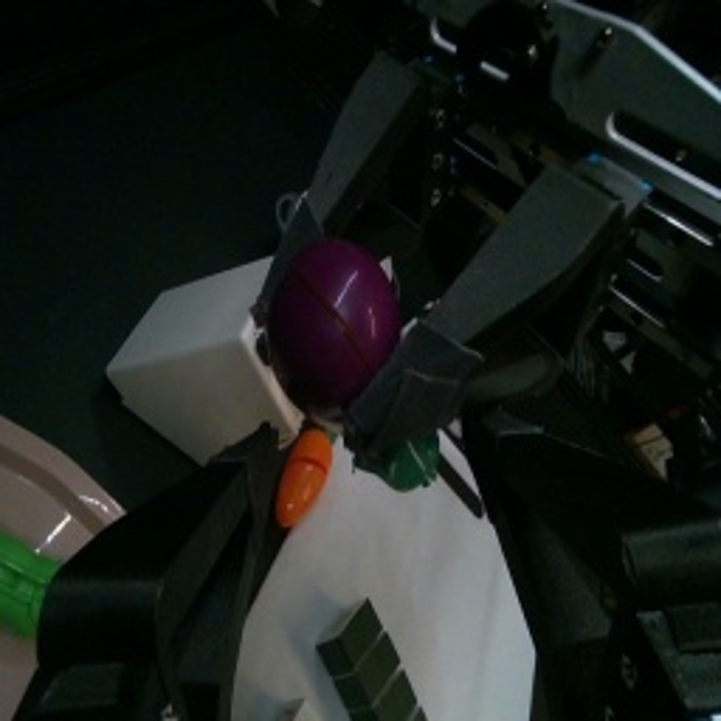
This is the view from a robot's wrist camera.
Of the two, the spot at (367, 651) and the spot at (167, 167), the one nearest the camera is the spot at (367, 651).
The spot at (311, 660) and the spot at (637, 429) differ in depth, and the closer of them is the spot at (311, 660).
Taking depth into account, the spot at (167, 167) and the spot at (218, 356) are 24.4cm apart.
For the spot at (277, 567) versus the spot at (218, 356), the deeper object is the spot at (277, 567).
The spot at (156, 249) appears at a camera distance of 39.3cm.
